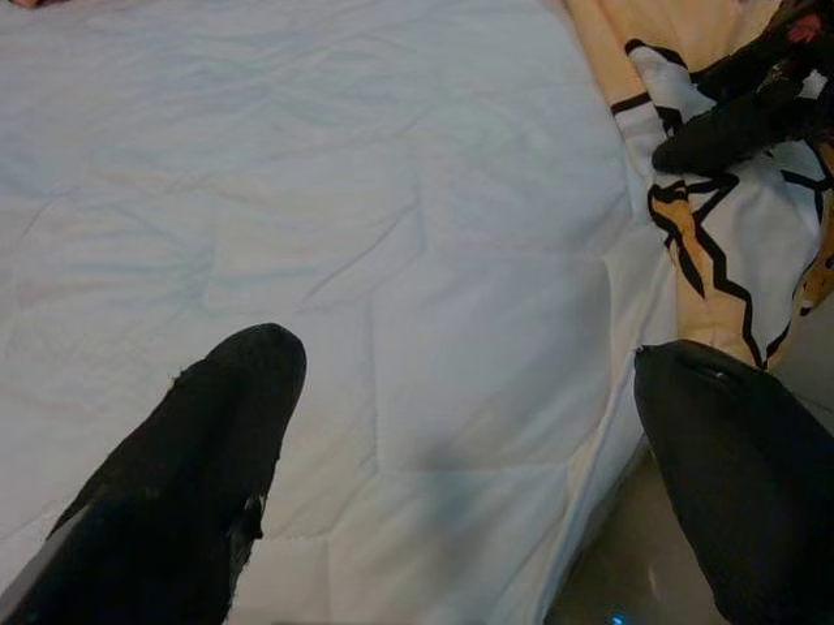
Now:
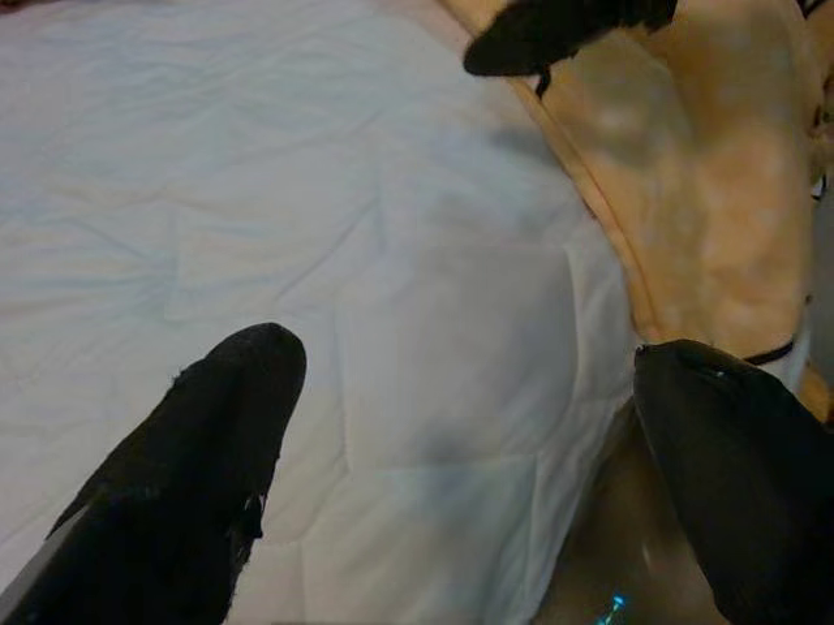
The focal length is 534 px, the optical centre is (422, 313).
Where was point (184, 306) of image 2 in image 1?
[221, 296]
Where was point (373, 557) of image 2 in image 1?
[399, 558]
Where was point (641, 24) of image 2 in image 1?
moved
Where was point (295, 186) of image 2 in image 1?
[335, 183]
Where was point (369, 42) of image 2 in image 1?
[415, 42]
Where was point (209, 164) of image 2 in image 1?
[250, 157]
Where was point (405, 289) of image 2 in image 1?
[443, 291]
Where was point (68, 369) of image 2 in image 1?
[105, 352]
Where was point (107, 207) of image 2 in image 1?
[149, 195]
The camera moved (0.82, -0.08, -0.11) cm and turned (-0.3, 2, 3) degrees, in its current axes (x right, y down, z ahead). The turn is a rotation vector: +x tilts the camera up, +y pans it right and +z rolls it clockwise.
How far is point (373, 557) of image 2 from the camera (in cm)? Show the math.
Match in image 1: (399, 558)
Lens distortion: small
With the camera's turn undone = (399, 558) rotated by (0.3, -2, -3) degrees = (393, 556)
Parallax in x = 393 - 373 = 20 px
Pixels from centre = 393 - 422 = -29 px
Depth = (focal length * move right - pixels from centre * move ahead) / parallax = (534 * 0.82 - (-29) * (-0.11)) / 20 = (437.88 - 3.19) / 20 = 434.69 / 20 = 21.7 cm
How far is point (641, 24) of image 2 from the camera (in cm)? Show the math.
Match in image 1: it moved, so can't triangulate
Estimated depth ≈ 21.3 cm
